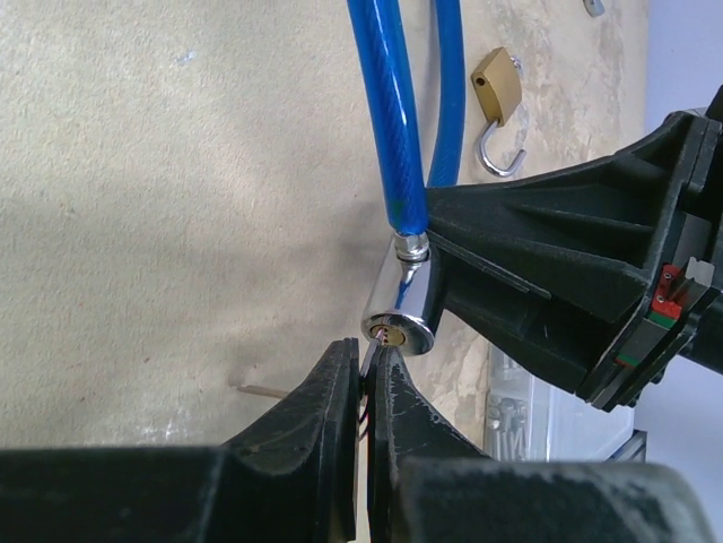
Operator: What's the as-the-crow-flies distance from point <282, 226> to point <295, 401>? (in centimetres)
Robot: 10.3 cm
Operator: What's the distance to point <88, 61> from the camera position? (in centimetres)
Robot: 13.9 cm
Operator: Of point <346, 360> and point <491, 141>, is the latter farther from the camera? Write 1 for yes and 0 for no.
Robot: 1
Operator: Roughly how far is point <583, 378> from point <346, 360> in the actual scene? (in centimetres)
Robot: 9.4 cm
Operator: What's the distance to point <329, 135> from the camera position? (in centimetres)
Robot: 20.4 cm
Operator: Tell me how far into the scene point <282, 226> sits, measured from the camera. (in centimetres)
Robot: 18.9 cm
Operator: Under 28 cm from the camera, point <583, 378>? Write 1 for yes and 0 for no.
Robot: 1
Operator: Estimate the camera's range to point <295, 401>. (in centimetres)
Robot: 9.6 cm
